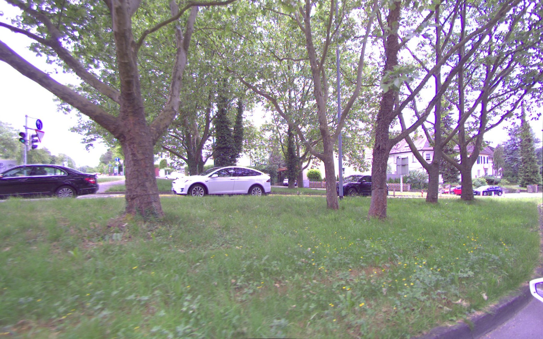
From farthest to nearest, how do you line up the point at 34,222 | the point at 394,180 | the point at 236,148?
the point at 394,180 → the point at 236,148 → the point at 34,222

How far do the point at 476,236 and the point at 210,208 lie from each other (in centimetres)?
662

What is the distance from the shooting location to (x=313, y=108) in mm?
10243

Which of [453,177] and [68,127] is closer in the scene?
[68,127]

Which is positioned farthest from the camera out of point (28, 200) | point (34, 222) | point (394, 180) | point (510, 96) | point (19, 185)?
point (394, 180)

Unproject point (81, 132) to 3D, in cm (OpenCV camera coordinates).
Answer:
(-1293, -249, 1872)

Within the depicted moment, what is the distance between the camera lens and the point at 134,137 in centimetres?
598

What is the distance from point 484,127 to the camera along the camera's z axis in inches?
601

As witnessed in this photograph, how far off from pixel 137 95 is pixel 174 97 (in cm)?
117

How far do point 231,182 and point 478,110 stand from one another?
14.8m

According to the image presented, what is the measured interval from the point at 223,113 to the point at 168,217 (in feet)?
79.3

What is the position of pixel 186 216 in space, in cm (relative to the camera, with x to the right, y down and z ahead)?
(-208, 103, 663)

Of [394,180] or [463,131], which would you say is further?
[394,180]

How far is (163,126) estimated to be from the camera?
22.7 feet

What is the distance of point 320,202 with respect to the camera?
10.8 meters

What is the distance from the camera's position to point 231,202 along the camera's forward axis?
9.80 meters

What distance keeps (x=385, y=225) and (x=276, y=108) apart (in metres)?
6.39

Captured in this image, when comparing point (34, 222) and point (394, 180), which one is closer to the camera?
point (34, 222)

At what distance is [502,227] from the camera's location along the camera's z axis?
22.6 feet

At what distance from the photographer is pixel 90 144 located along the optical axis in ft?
66.2

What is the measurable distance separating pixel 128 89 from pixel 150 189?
6.79ft

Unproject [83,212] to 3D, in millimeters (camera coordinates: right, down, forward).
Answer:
(-4504, 943, 6609)

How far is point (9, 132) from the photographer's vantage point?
52432 millimetres
